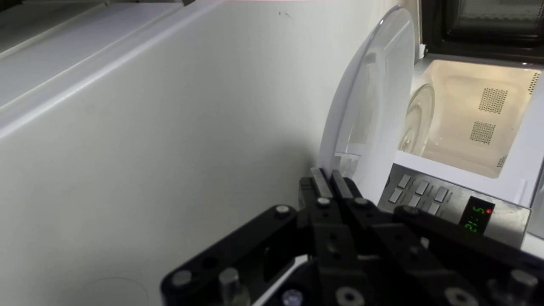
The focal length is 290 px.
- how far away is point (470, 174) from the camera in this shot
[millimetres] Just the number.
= 397
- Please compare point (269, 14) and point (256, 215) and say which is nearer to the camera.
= point (269, 14)
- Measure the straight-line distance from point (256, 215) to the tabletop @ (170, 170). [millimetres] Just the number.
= 153
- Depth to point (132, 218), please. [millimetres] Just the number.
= 242
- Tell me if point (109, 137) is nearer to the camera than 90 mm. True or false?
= False.
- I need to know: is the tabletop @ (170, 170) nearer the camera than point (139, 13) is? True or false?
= True.
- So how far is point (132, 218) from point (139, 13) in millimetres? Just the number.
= 214
